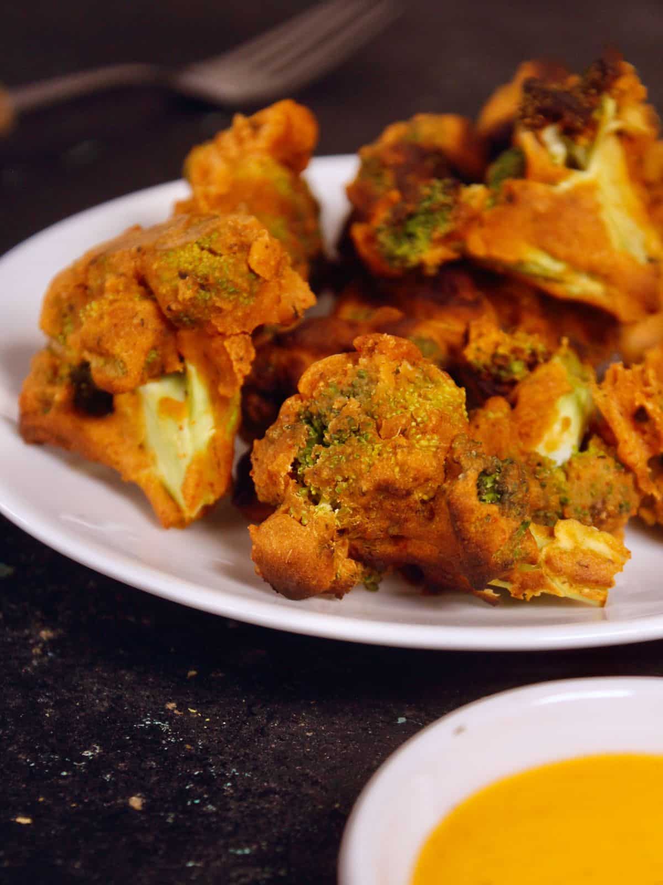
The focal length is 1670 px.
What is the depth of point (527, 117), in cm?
33.7
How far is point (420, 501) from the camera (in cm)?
29.1
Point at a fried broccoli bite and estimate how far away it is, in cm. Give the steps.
Position in the image: (384, 483)
Edges: (268, 436), (615, 571)
Size in pixels = √((615 − 268)² + (571 − 436)²) = 372 px
Real size ≈ 6.5 cm
Distance from the camera = focal length × real size / size in pixels = 1670 × 6.5 / 372 = 29.2 cm
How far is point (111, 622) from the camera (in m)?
0.314
